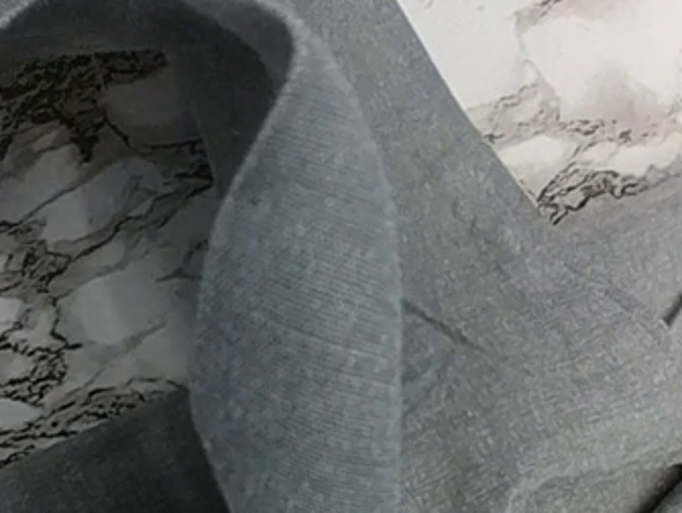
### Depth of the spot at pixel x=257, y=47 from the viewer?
Its depth is about 14.5 cm.

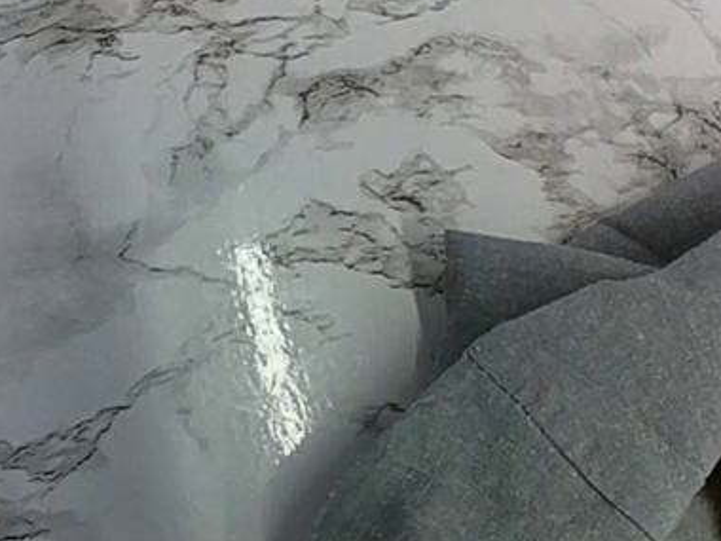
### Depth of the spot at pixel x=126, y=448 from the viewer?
Its depth is about 15.7 cm.

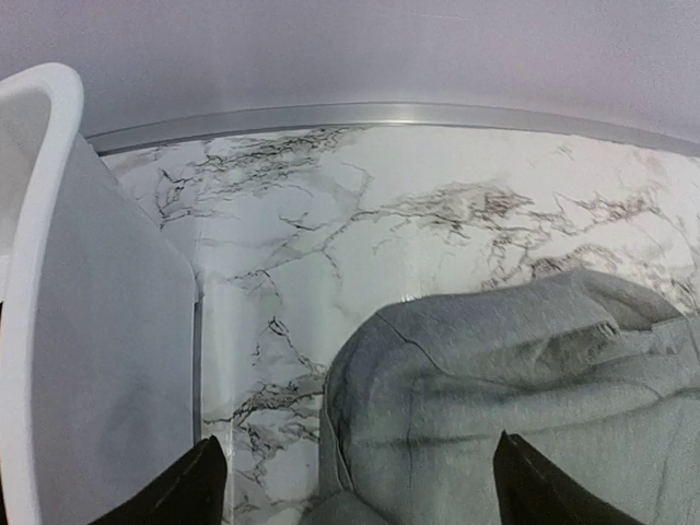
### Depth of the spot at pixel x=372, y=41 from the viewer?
Its depth is about 22.3 cm.

